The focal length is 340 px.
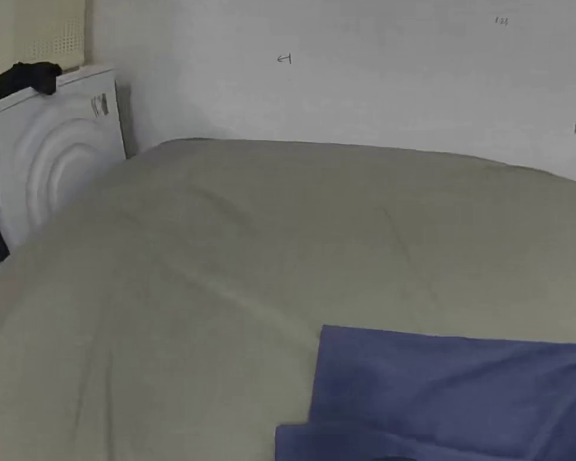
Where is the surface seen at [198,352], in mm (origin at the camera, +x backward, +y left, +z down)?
(-320, 95, 114)

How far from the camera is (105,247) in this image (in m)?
0.546

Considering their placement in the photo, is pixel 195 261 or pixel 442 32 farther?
pixel 442 32

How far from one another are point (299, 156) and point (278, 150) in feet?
0.343

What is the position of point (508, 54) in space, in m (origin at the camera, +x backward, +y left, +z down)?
(-0.818, -0.600, -0.597)

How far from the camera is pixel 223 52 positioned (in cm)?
108.2

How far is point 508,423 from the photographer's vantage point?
19.4cm

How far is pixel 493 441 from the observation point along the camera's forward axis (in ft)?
0.605

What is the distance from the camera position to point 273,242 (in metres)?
0.485

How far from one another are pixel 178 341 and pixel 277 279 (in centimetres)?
13.7

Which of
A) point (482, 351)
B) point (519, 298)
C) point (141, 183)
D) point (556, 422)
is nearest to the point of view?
point (556, 422)

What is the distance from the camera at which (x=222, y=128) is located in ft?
3.941

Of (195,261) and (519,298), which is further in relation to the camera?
(195,261)

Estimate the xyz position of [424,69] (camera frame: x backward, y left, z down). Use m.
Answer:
(-0.927, -0.370, -0.521)

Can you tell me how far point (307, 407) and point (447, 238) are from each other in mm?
344

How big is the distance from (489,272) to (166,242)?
0.481 meters

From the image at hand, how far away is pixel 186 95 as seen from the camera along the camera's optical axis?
1.181 meters

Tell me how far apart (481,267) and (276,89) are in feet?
3.011

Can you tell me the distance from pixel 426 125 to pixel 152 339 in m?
0.980

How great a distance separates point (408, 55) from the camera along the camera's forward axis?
92.7 centimetres

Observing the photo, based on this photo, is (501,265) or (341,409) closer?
(341,409)

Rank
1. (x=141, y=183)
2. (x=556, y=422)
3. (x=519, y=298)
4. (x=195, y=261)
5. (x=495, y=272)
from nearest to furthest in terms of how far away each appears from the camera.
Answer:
(x=556, y=422) < (x=519, y=298) < (x=495, y=272) < (x=195, y=261) < (x=141, y=183)

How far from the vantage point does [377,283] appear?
0.383 m
